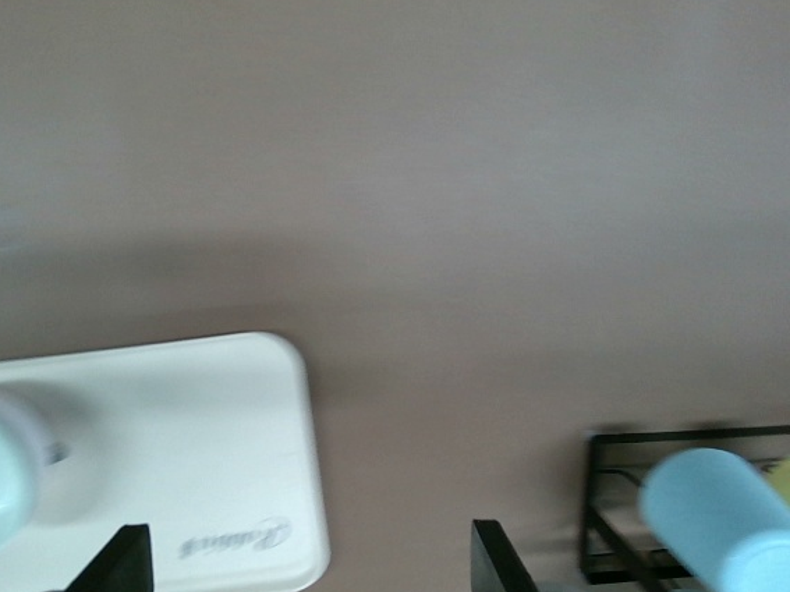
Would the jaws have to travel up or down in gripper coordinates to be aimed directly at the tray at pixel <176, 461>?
down
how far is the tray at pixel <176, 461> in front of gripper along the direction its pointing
250 millimeters
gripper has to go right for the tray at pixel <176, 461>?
no
